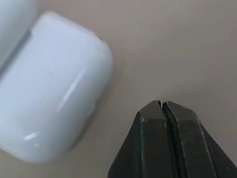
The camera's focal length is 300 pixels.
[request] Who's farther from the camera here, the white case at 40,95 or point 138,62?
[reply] point 138,62
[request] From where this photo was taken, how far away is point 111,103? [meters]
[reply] 0.101 meters
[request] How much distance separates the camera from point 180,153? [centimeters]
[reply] 6.6 centimeters
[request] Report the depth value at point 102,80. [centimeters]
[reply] 9.3 centimeters
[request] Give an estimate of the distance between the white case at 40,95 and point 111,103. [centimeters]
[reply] 2.5 centimeters
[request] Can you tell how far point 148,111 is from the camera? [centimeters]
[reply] 8.7 centimeters
